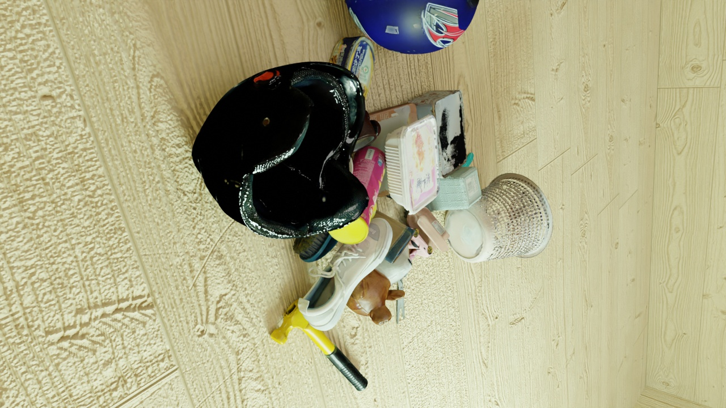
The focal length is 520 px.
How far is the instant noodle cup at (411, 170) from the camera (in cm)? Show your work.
Opposite edges: (410, 124), (416, 213)
Real span across the view ≈ 17.6 cm
Apparent span = √((416 - 410)² + (213 - 124)²) = 89 px
Distance from the camera = focal length · real span / apparent span = 520 · 17.6 / 89 = 102.8 cm
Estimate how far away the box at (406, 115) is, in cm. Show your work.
Opposite edges: (370, 144), (465, 144)
Real span across the view ≈ 20.6 cm
Apparent span = 465 - 370 = 95 px
Distance from the camera = focal length · real span / apparent span = 520 · 20.6 / 95 = 112.8 cm
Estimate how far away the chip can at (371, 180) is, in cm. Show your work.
Opposite edges: (376, 147), (344, 244)
Real span across the view ≈ 18.7 cm
Apparent span = √((376 - 344)² + (244 - 147)²) = 102 px
Distance from the camera = focal length · real span / apparent span = 520 · 18.7 / 102 = 95.3 cm
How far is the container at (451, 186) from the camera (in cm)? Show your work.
Opposite edges: (426, 206), (476, 168)
Real span across the view ≈ 14.5 cm
Apparent span = √((476 - 426)² + (206 - 168)²) = 63 px
Distance from the camera = focal length · real span / apparent span = 520 · 14.5 / 63 = 119.7 cm
